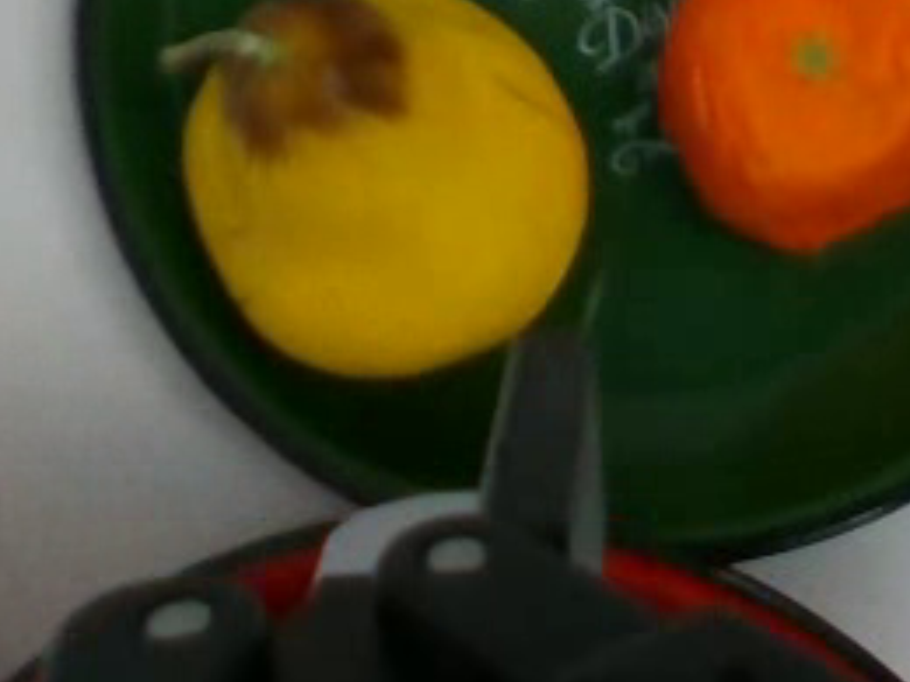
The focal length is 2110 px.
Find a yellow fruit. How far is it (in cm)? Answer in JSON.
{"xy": [383, 148], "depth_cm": 35.8}
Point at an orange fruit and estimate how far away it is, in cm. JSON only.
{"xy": [810, 75], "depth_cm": 39.1}
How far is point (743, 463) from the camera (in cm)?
41.3
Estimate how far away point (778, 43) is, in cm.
39.2
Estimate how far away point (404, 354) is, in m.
0.39
